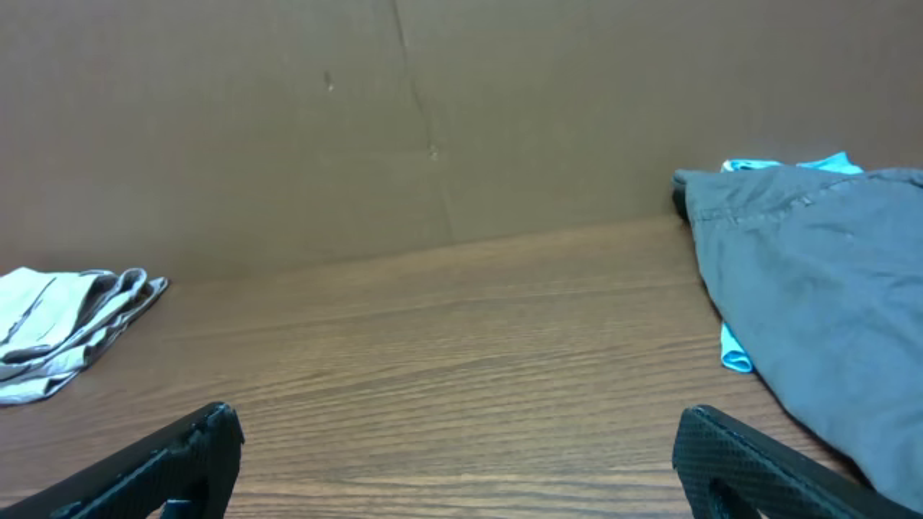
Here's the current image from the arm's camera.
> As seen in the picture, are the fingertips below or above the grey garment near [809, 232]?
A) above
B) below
B)
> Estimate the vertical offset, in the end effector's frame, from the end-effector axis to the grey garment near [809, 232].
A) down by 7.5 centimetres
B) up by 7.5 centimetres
A)
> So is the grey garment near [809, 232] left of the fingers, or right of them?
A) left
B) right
B)
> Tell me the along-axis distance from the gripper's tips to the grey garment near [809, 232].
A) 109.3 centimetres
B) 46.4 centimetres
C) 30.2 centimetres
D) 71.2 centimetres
C)
